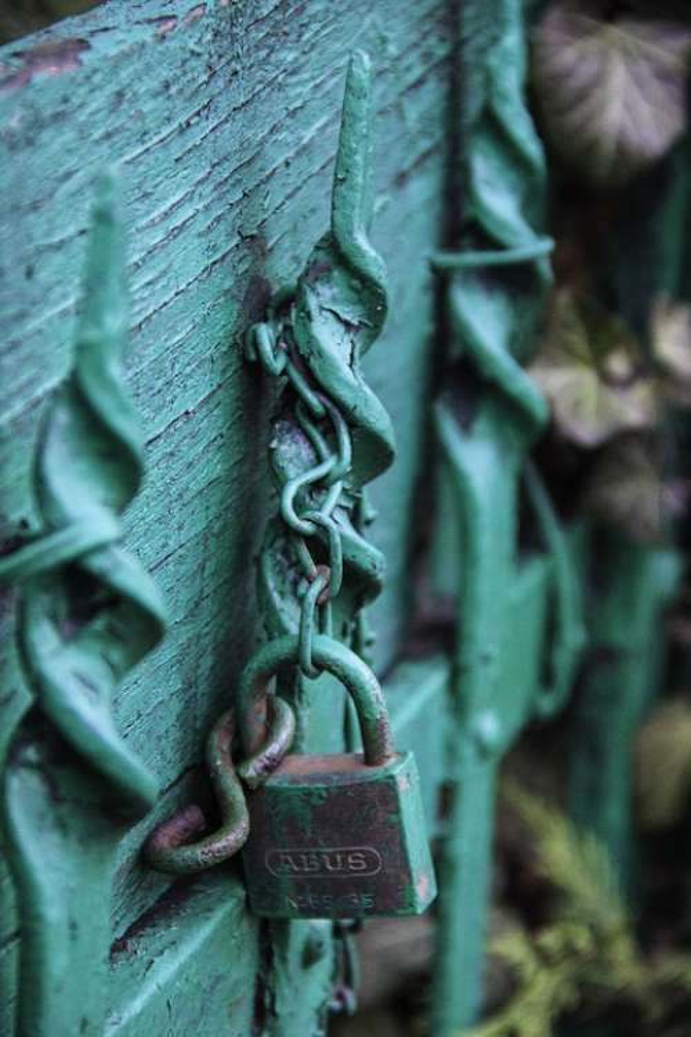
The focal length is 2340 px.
> Depth of the rusty padlock at (332, 806) from the viewer? Roughly is fine.
478 mm.
> What depth does the camera see the padlock shackle at (328, 664) at? Roughly is fine.
465 mm.
> Depth of the spot at (143, 138) from the viewer? Roughly is fine.
452 mm.
> how far away is the twisted metal scroll at (336, 379) from the camera in this shot
Roughly is fine.
475 mm.
> Tell me if the spot at (8, 353) is farther away than the spot at (466, 802). Reply YES or NO.
NO.
> For this image, determine the depth of the spot at (423, 506). Roughly is fine.
652 mm.
